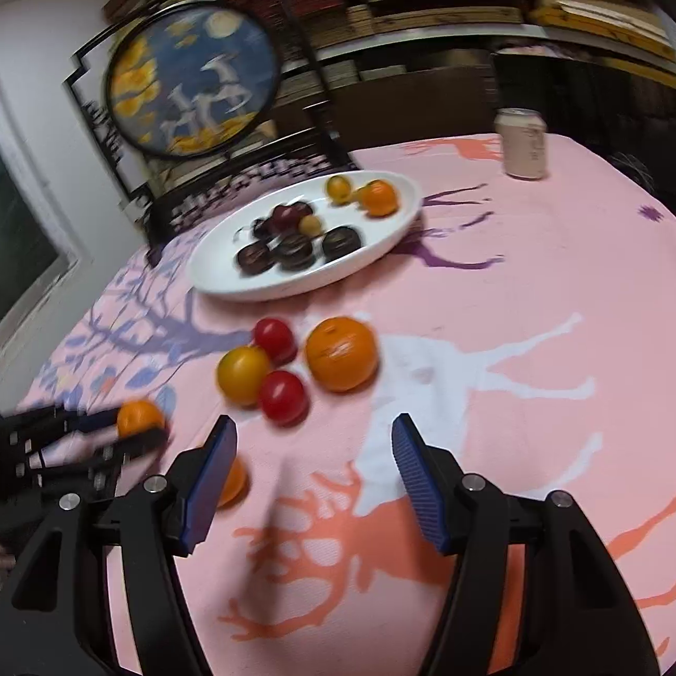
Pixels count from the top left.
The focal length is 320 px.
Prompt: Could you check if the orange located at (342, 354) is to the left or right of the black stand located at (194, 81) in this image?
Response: Right

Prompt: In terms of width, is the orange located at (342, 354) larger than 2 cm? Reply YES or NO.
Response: YES

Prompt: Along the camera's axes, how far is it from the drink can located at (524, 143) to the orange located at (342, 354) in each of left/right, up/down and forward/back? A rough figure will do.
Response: Left: 24 cm / down: 24 cm / back: 10 cm

